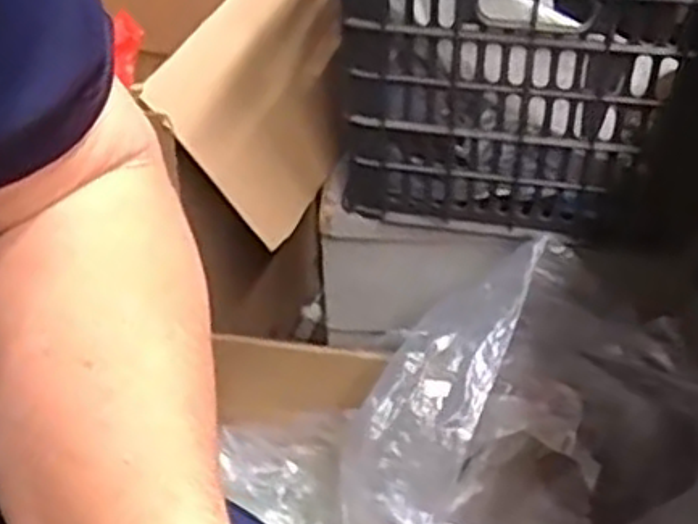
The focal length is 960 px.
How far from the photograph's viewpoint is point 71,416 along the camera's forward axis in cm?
26.2

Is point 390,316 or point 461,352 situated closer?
point 461,352

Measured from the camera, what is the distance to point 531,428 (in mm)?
798

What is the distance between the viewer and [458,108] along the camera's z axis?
835 millimetres

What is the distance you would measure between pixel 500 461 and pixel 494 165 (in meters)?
0.262

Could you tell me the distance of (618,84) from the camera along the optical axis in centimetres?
78.7

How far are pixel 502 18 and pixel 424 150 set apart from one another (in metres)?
0.149

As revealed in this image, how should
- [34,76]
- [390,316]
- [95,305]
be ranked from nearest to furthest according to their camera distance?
[34,76] < [95,305] < [390,316]

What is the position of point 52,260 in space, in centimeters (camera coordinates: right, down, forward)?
(-9.0, -0.1, 29.8)

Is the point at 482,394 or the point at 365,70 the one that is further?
the point at 365,70

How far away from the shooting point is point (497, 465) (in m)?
0.827

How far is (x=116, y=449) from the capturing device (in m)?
0.252

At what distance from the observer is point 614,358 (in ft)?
2.697

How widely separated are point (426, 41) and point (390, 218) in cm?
18.9

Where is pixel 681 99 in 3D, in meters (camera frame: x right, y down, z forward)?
(0.274, -0.134, 0.782)

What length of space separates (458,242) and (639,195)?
0.179m

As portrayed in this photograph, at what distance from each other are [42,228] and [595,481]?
60.2 centimetres

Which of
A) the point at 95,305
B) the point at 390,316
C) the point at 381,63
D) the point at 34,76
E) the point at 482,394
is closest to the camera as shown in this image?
the point at 34,76

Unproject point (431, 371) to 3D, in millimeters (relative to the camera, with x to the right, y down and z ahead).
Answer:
(66, 88, 773)

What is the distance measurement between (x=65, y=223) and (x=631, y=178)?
62.6 centimetres

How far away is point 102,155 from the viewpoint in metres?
0.310

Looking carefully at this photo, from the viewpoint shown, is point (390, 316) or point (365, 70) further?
point (390, 316)

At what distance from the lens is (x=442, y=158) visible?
871 millimetres
